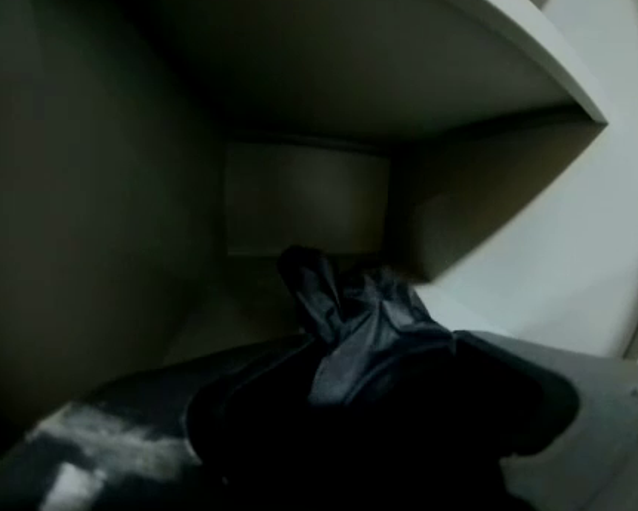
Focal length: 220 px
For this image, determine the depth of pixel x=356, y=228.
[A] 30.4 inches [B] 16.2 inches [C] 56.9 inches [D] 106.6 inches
B
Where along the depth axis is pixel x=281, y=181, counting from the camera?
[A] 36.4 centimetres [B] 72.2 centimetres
A
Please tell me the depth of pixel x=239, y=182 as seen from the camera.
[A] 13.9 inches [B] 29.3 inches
A
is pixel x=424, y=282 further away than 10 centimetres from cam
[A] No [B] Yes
B
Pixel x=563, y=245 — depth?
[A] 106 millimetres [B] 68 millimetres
A
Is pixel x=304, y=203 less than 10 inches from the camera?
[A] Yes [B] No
B
